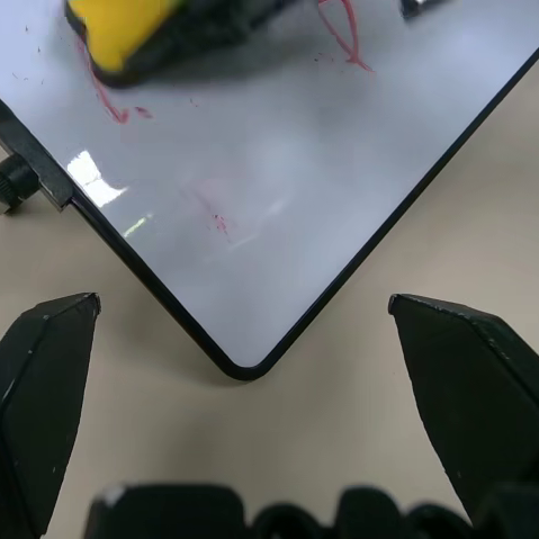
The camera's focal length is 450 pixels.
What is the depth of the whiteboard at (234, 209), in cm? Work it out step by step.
Physical size ≈ 12.2 cm
Endpoints: (234, 48), (234, 362)
Size in the image = 362 - 48 = 314 px
Depth = focal length × physical size / size in the image = 450 × 12.2 / 314 = 17.5 cm
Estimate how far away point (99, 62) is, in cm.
14.4
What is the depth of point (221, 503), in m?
0.052
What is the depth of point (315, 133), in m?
0.187
